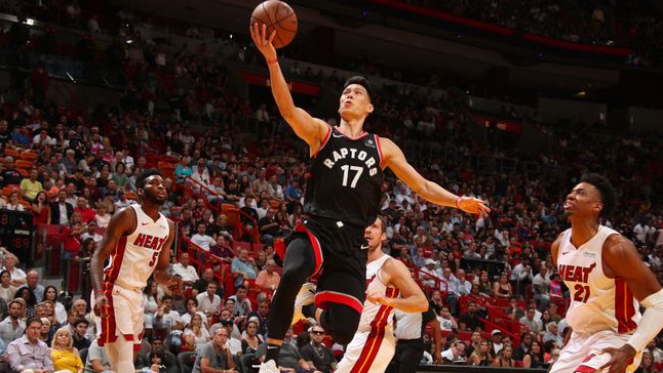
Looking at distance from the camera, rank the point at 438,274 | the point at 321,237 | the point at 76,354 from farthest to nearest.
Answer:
1. the point at 438,274
2. the point at 76,354
3. the point at 321,237

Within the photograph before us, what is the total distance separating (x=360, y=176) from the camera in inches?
237

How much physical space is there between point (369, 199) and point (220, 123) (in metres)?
18.7

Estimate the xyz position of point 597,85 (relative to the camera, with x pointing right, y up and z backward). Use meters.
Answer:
(11.98, 4.55, -39.74)

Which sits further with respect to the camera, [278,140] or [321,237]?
[278,140]

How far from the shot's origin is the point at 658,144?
121 feet

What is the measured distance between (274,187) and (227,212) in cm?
230

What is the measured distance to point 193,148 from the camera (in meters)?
20.9

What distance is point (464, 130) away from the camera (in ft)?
105

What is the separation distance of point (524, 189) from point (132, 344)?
22626 millimetres

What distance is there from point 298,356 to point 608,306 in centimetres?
662

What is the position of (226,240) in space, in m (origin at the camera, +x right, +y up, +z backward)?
(-1.95, -1.00, -16.35)

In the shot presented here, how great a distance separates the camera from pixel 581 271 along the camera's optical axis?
6.08 metres

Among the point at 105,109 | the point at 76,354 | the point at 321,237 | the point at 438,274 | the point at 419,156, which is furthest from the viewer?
the point at 419,156

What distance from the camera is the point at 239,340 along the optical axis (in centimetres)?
1258

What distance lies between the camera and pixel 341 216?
5.92 m

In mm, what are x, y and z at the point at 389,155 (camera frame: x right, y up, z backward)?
(411, 222, -6266)

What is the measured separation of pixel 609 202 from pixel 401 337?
5.07 metres

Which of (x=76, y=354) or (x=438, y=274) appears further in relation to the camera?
(x=438, y=274)

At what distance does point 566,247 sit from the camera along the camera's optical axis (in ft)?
20.7

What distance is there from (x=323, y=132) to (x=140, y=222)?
8.39 ft

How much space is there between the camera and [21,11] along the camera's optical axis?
943 inches

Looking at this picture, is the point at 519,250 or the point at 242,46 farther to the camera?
the point at 242,46
